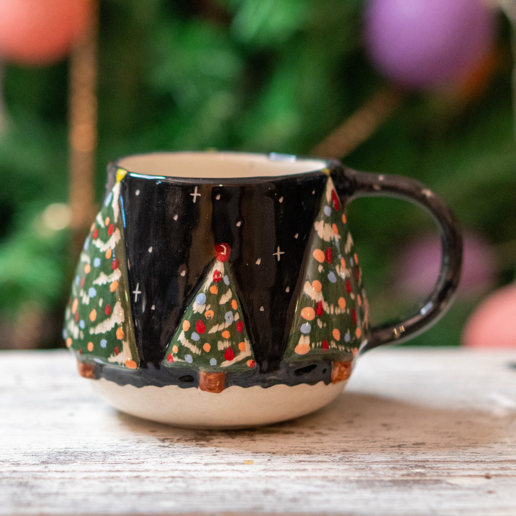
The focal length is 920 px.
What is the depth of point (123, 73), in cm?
49.6
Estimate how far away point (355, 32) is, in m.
0.484
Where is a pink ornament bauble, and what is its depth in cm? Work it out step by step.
Location: (429, 265)
Opposite edges: (396, 270), (496, 262)
Apparent size = sqrt((496 - 396)^2 + (270 - 262)^2) = 100 px
Real size ≈ 5.7 cm
Distance from the camera = focal length * real size / apparent size = 920 * 5.7 / 100 = 52.4 cm
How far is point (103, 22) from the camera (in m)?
0.492
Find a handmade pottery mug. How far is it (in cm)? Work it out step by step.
Location: (234, 285)
Opposite edges: (66, 322), (460, 239)
Apparent size = sqrt((460 - 66)^2 + (322 - 239)^2) = 403 px
Real size ≈ 13.3 cm
Distance from the camera = focal length * real size / apparent size = 920 * 13.3 / 403 = 30.4 cm
